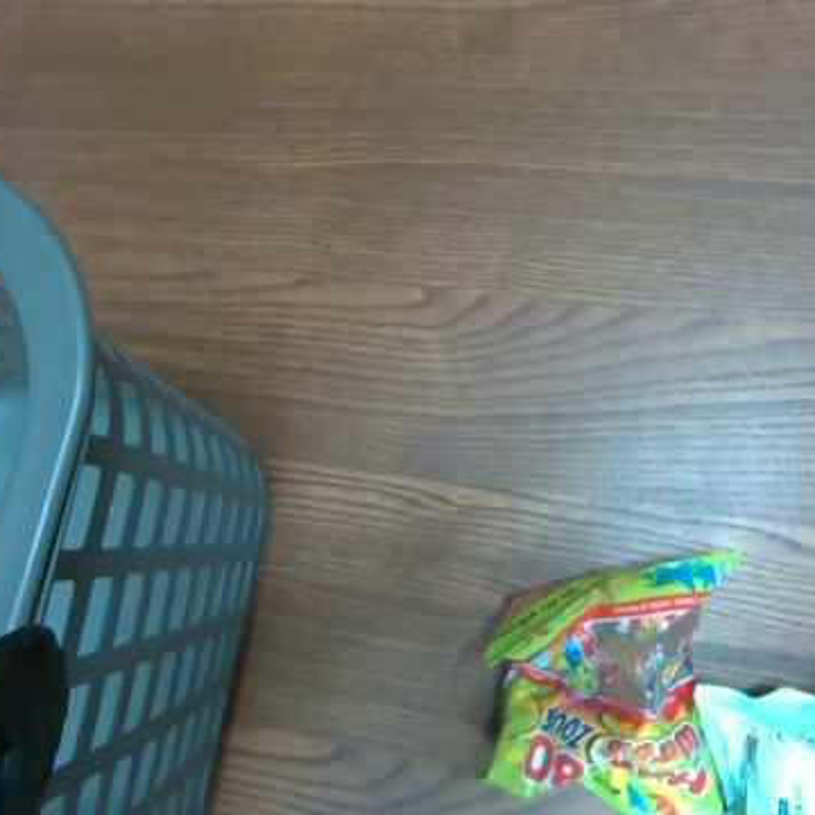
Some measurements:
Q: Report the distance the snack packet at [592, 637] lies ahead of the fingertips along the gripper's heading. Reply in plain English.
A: The approach-axis offset between the TCP and the snack packet at [592, 637] is 22.2cm.
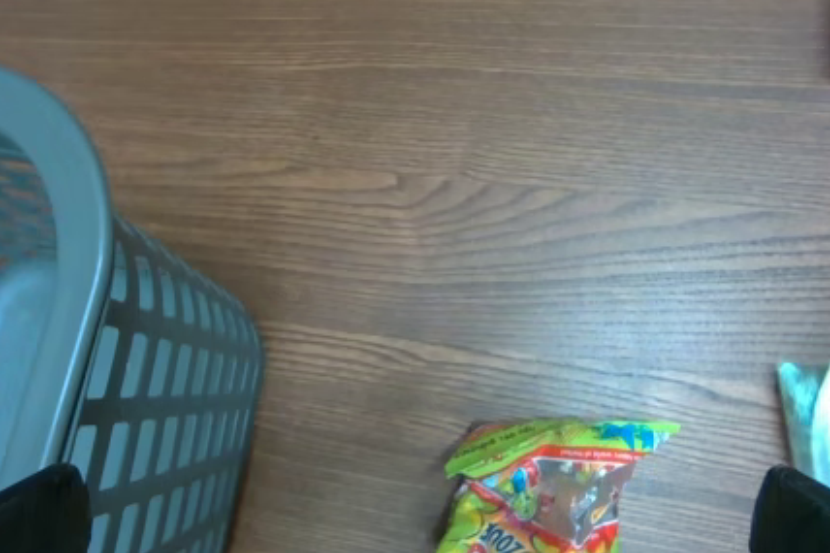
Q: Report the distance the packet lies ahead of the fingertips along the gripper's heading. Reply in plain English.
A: The approach-axis offset between the TCP and the packet is 20.3cm.
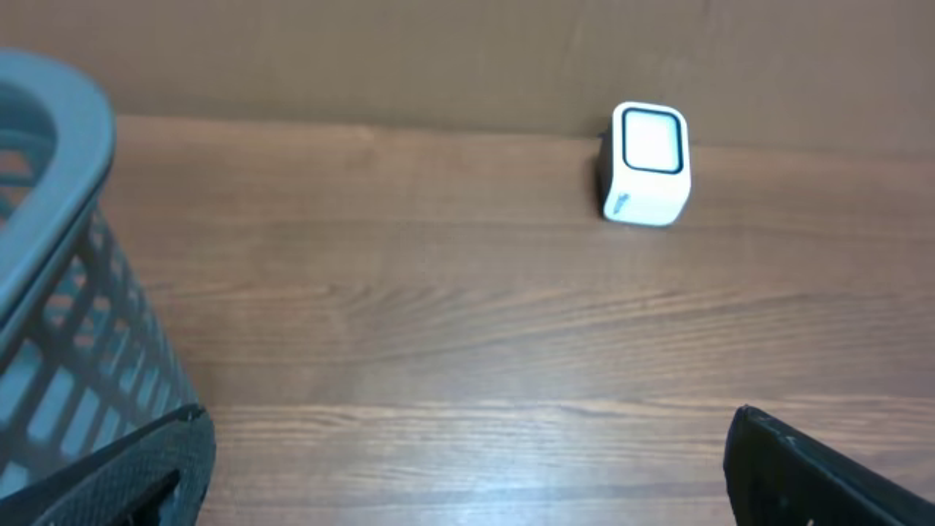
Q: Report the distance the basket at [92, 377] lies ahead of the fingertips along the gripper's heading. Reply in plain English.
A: The approach-axis offset between the TCP and the basket is 8.7cm.
